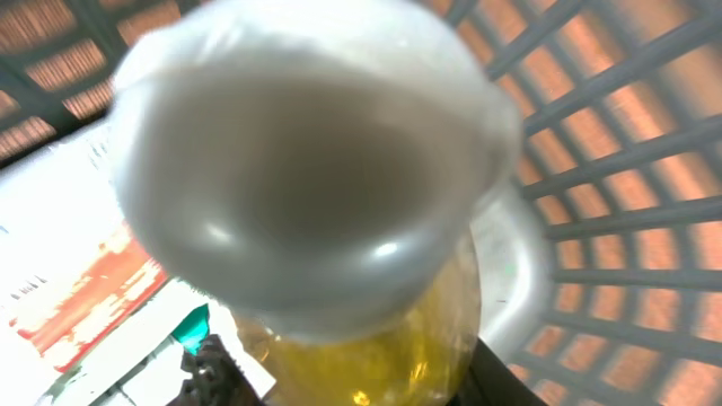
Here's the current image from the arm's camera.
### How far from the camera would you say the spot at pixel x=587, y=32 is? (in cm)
about 14.4 centimetres

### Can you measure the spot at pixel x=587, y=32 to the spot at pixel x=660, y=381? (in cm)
about 14.0 centimetres

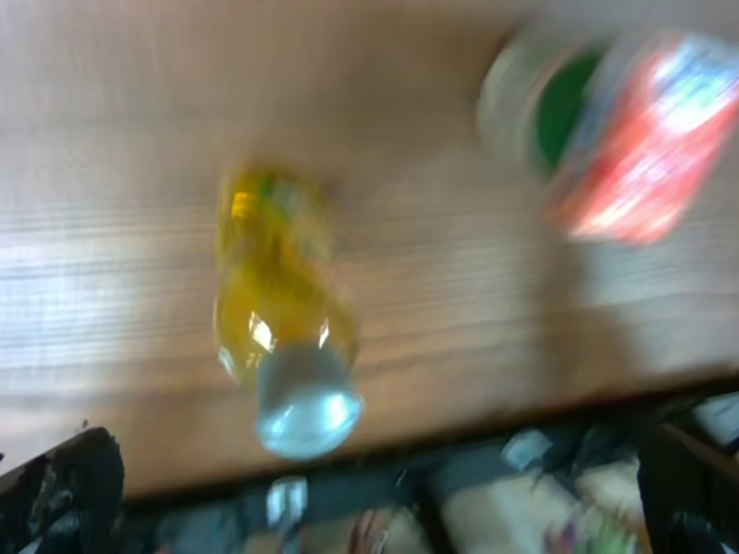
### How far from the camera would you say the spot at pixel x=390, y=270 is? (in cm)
about 32.6 centimetres

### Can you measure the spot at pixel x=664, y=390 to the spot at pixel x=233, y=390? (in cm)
about 39.5 centimetres

